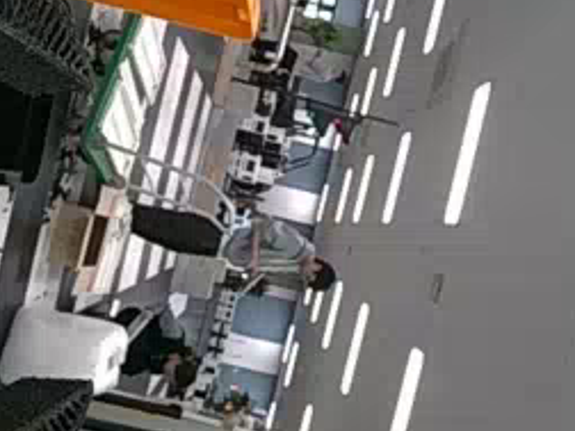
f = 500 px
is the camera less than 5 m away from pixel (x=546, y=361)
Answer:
yes
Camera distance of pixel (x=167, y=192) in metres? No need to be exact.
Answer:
5.3 m
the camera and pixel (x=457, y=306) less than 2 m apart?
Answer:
no
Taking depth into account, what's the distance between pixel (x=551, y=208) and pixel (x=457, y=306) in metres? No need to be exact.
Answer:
1.2 m
